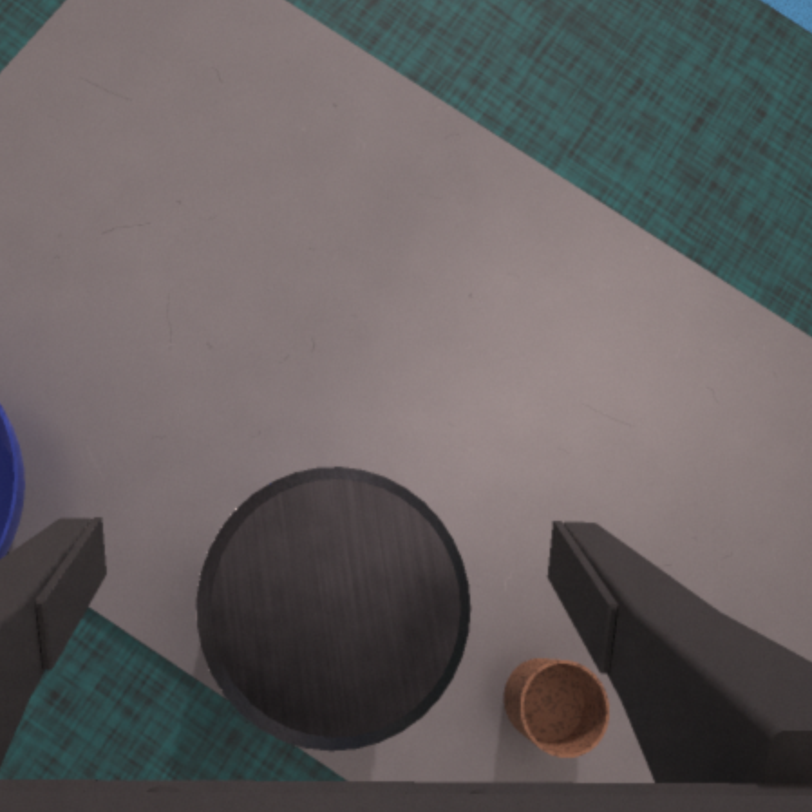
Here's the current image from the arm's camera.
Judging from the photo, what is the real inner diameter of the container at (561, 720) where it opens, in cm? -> 3.2
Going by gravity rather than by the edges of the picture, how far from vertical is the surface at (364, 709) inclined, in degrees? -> 90
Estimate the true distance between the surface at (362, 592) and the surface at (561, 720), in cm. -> 14.9
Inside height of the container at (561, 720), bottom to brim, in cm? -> 1.8
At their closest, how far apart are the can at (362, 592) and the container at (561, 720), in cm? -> 4.9
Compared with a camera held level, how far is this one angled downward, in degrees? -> 73
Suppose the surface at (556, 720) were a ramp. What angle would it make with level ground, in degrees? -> 0
